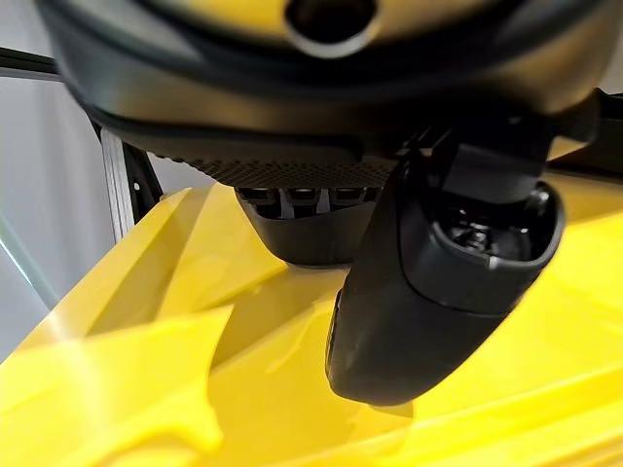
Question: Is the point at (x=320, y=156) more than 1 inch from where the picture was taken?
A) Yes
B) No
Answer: A) Yes

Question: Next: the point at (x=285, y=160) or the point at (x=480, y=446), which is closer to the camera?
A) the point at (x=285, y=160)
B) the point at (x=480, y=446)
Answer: A) the point at (x=285, y=160)

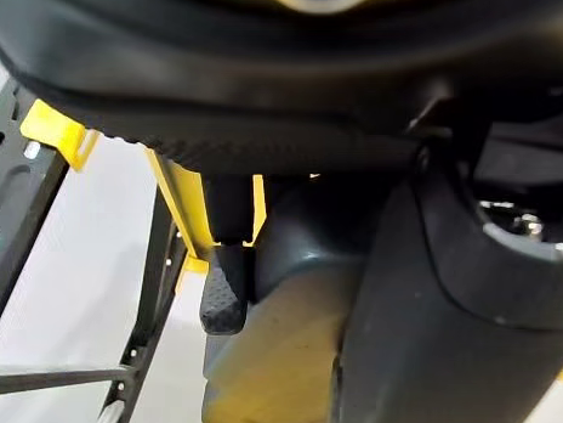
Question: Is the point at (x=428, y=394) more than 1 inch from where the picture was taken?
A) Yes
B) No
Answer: A) Yes

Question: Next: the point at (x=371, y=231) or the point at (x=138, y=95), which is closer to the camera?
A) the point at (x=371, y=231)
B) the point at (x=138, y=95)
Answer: B) the point at (x=138, y=95)

